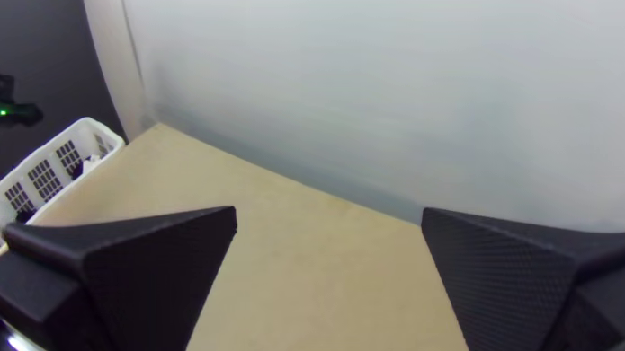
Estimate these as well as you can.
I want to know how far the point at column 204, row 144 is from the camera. Around 718 millimetres.
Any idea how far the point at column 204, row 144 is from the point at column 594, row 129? It's about 809 millimetres.
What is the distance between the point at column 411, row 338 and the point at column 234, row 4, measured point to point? Somewhere around 704 millimetres.
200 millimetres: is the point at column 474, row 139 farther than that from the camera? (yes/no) Yes
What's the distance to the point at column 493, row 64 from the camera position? 385 millimetres, roughly.
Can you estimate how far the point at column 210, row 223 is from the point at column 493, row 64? Around 458 millimetres.
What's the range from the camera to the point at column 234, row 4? Close to 586 millimetres.
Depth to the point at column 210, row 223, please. 92 millimetres or so.
